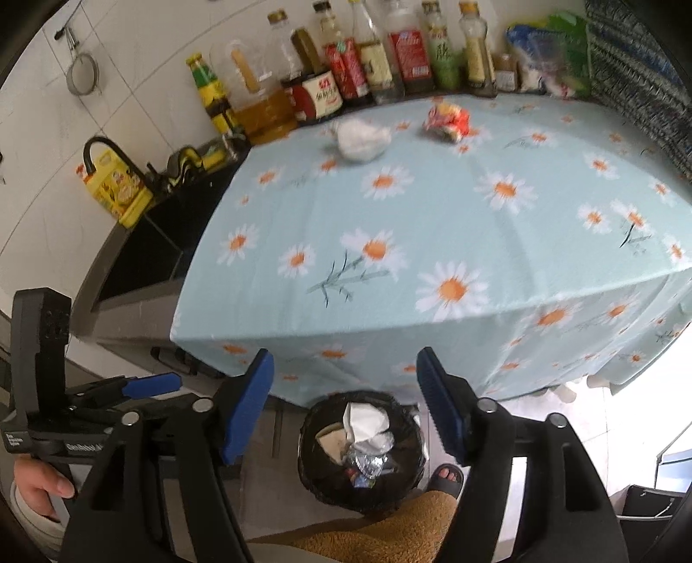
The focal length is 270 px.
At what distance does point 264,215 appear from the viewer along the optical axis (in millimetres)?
317

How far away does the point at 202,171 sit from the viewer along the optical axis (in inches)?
20.99

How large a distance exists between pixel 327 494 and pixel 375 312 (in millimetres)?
428

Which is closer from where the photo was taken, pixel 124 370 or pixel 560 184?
pixel 560 184

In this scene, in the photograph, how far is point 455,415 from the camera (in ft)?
0.23

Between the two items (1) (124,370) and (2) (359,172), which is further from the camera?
(1) (124,370)

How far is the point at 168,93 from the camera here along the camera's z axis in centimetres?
42.1

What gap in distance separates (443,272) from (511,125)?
0.967ft

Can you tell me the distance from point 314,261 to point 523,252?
0.19m

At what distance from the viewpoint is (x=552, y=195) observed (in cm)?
19.6

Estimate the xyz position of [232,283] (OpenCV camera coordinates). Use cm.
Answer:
(-11.7, -0.4, 26.7)

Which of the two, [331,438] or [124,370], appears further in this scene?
[124,370]

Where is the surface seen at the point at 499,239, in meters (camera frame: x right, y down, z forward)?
(0.131, -0.040, 0.193)

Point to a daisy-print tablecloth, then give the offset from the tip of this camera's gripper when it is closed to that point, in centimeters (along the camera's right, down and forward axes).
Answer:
(432, 225), offset (7.9, -9.1, 9.4)

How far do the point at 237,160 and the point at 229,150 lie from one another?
0.04m

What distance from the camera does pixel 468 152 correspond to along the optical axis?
0.27 meters

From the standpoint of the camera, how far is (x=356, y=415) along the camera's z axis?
491mm

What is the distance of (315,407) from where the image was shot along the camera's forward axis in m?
0.49
